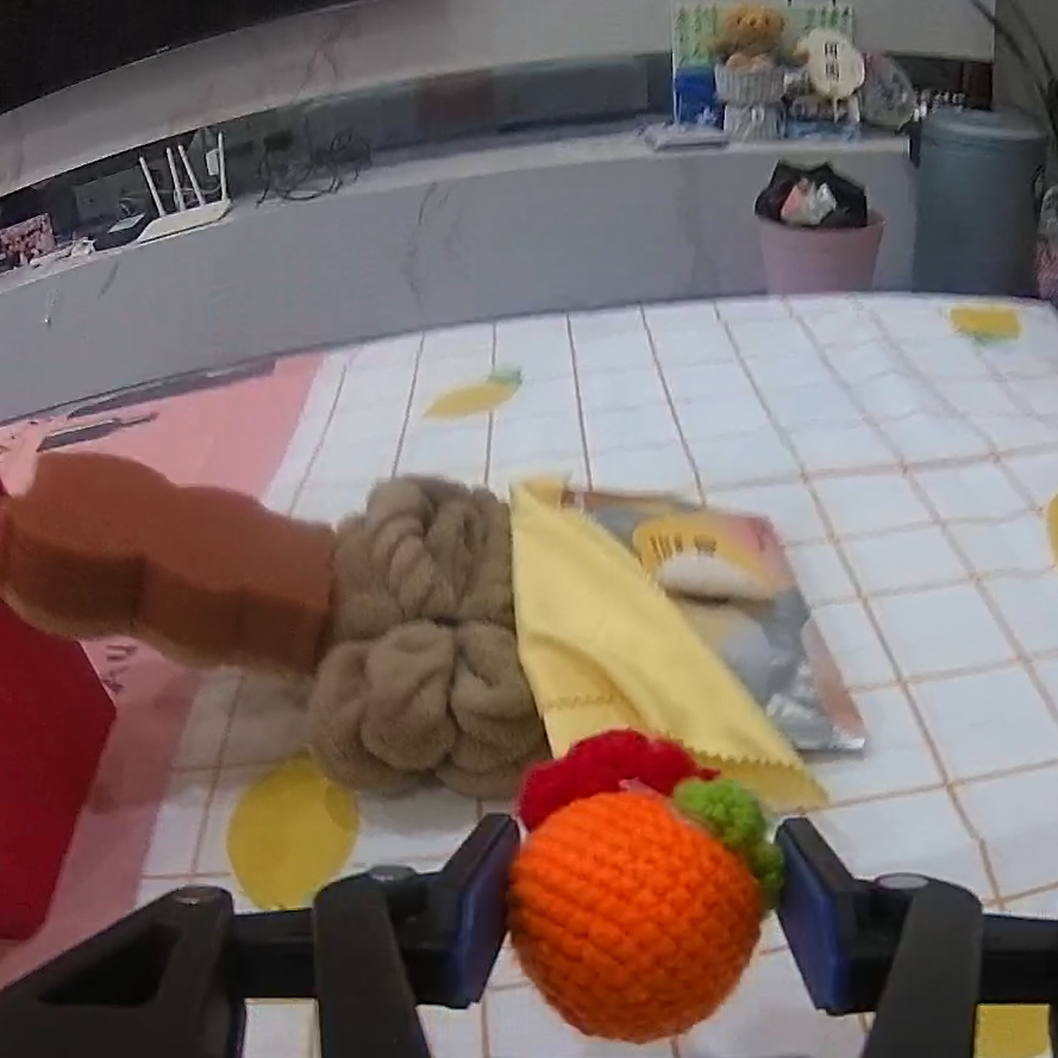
**Printing this photo line by line beginning at the top, would the orange crocheted ball start printing earlier than the brown sponge?**
no

**To reach the brown sponge starting at the orange crocheted ball, which would be the wrong way to move in the image, right or left?**
right

**If the orange crocheted ball were stacked directly on top of the brown sponge, which way would the orange crocheted ball have to shift sideways in the image: right or left?**
left

**Moving straight from the camera at a steady speed, which of the orange crocheted ball or the brown sponge would be reached sooner?**
the orange crocheted ball

**Suppose the silver packet at x=747, y=612 and the orange crocheted ball traded spots. Would the silver packet at x=747, y=612 then be farther from the camera than the orange crocheted ball?**
no

